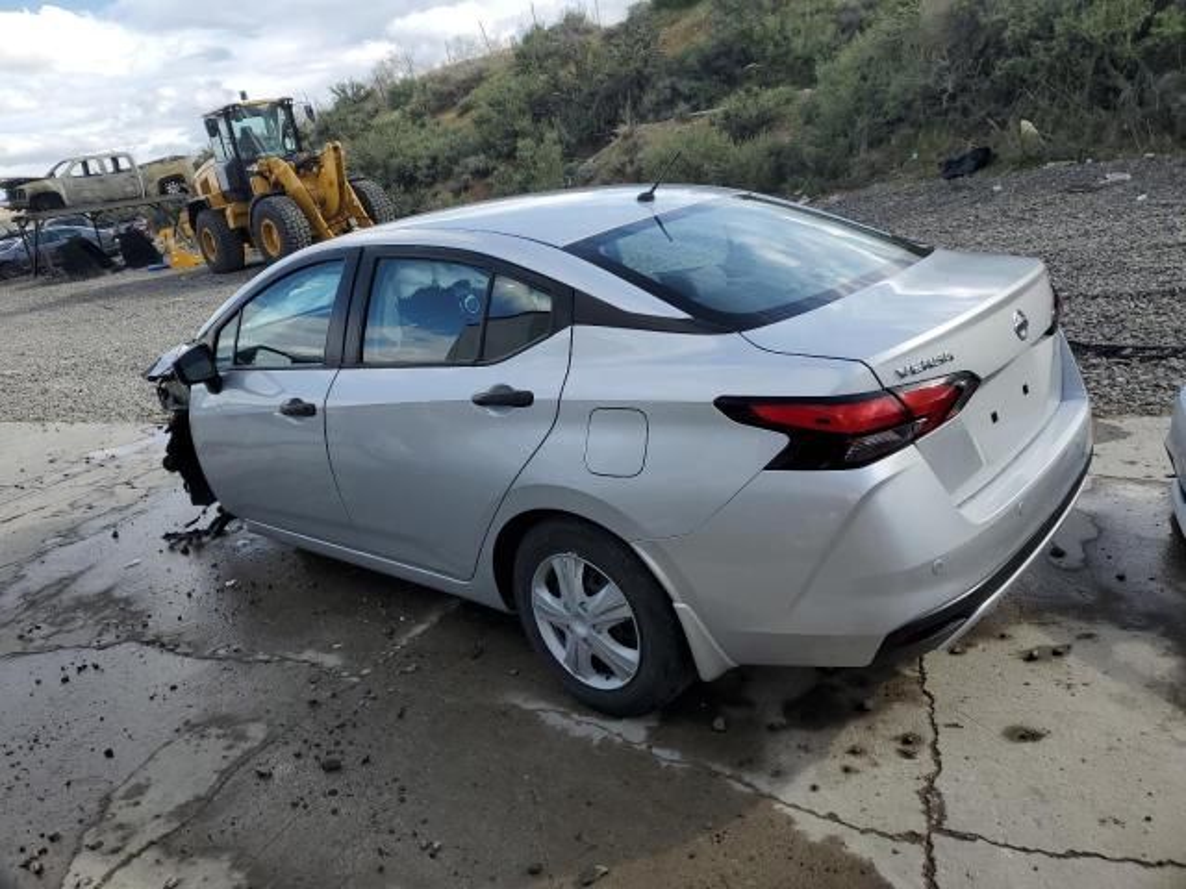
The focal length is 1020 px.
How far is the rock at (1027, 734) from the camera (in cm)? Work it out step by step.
Opposite edges: (1002, 732), (1046, 735)
True size: about 12.8 cm
Apparent size = sqrt((1046 - 1002)^2 + (735 - 732)^2) = 44 px
Distance from the camera = focal length * true size / apparent size = 1020 * 12.8 / 44 = 296.7 cm
